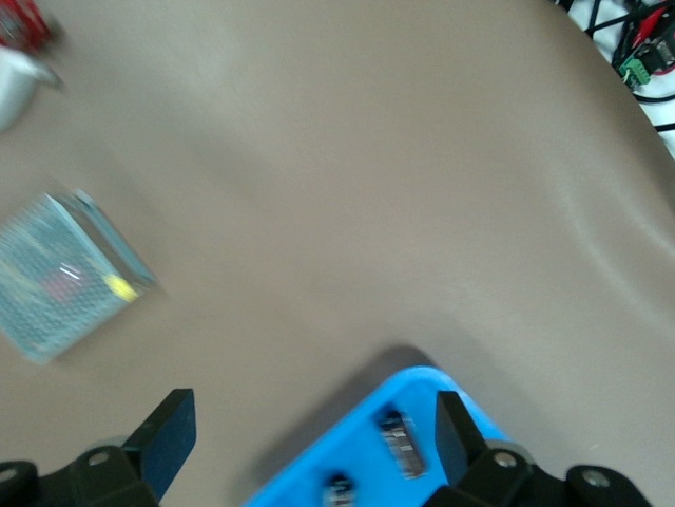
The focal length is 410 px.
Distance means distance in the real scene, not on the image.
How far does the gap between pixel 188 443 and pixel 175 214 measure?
264mm

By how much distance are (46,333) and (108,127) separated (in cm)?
18.3

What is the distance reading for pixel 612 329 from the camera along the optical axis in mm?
413

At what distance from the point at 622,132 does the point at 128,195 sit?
0.458 metres

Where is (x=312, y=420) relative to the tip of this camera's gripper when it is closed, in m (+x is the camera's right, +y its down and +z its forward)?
(-0.018, 0.102, 0.246)

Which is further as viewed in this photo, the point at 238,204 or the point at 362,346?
the point at 362,346

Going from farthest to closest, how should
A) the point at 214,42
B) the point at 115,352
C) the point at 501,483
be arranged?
1. the point at 115,352
2. the point at 214,42
3. the point at 501,483

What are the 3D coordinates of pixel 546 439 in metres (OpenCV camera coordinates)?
(0.219, 0.193, 0.431)

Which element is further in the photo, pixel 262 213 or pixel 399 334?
pixel 399 334

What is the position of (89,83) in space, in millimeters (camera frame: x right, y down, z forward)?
(-214, -148, 345)

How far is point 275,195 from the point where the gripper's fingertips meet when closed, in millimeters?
242

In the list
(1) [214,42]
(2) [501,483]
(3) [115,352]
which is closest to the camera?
(2) [501,483]

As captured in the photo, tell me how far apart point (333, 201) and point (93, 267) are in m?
0.210

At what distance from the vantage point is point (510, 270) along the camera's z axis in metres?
0.396

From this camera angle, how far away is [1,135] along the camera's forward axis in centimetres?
34.8

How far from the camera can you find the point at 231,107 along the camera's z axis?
35.5 centimetres

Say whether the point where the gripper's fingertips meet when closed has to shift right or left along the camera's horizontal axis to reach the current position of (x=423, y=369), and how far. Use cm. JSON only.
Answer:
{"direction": "right", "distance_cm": 8.6}

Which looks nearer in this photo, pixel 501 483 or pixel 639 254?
pixel 501 483

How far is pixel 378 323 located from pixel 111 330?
0.253m

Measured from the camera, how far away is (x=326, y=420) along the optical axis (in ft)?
1.350

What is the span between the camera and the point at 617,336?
41.5 centimetres

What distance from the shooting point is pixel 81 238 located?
1.077 ft

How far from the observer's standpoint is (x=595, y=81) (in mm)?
369

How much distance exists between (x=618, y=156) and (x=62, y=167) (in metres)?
0.507

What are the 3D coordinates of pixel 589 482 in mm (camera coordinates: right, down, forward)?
(57, 52, 93)

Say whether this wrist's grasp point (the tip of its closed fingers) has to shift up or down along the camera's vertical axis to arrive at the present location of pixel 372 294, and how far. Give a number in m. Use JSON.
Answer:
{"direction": "up", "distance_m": 0.028}

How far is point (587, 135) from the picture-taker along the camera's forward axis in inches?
14.87
